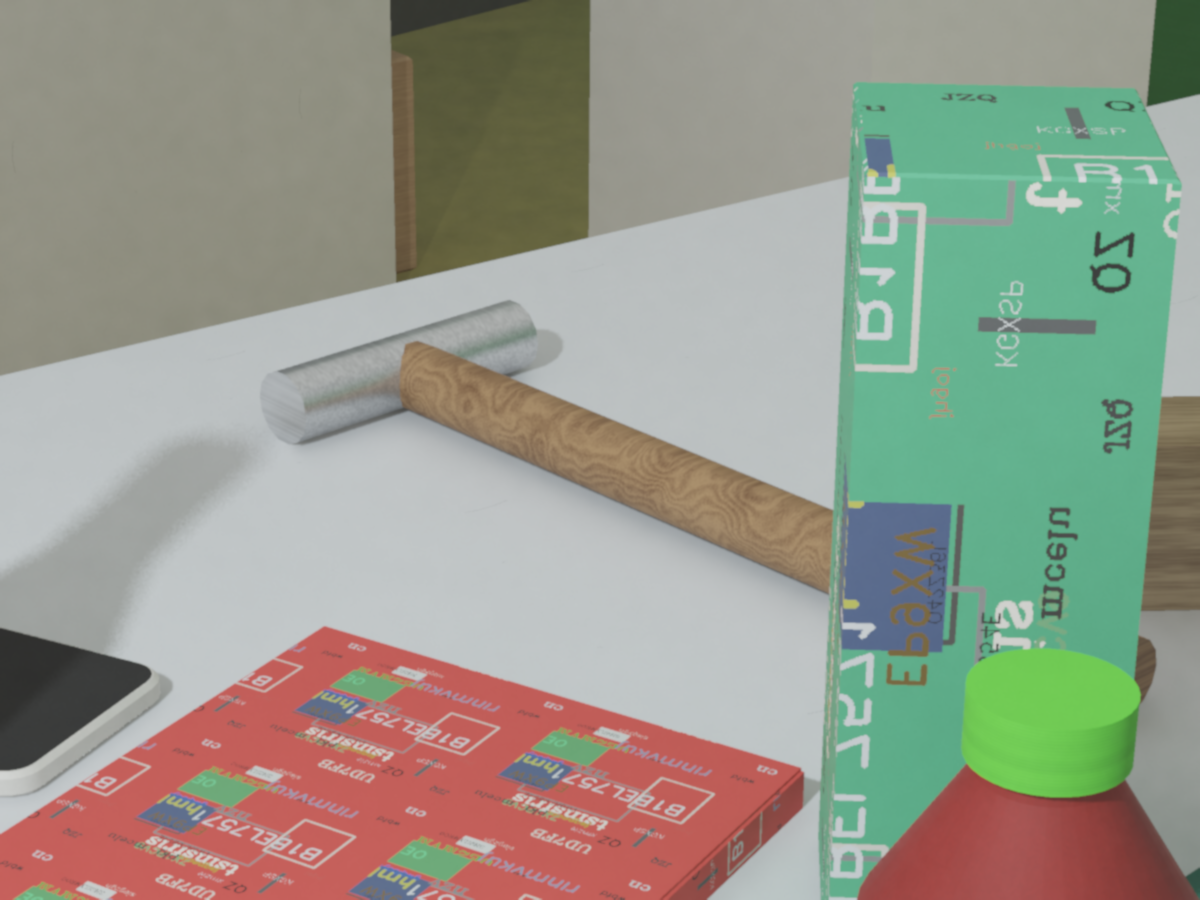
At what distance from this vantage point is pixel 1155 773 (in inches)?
29.75

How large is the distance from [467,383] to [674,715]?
21.2cm

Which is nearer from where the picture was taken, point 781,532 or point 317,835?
point 317,835

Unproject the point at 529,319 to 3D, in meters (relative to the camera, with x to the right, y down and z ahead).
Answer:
(-0.027, -0.049, 1.021)

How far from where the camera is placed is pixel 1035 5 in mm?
1886

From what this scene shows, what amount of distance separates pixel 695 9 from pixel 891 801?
1.373 metres

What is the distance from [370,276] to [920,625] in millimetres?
2256

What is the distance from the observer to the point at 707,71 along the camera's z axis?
195.0cm

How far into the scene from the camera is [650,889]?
0.676m

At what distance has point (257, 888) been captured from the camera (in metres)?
0.674

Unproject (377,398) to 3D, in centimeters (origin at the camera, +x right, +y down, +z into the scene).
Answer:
(-8.0, -1.8, 97.4)

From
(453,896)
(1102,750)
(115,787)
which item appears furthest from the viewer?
(115,787)

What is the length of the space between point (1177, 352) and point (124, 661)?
1.509ft

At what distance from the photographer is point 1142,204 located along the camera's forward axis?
0.571 metres

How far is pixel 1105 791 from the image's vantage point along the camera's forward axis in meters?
0.468

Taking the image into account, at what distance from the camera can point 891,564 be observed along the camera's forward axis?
60.6 centimetres

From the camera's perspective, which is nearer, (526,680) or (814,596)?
(526,680)
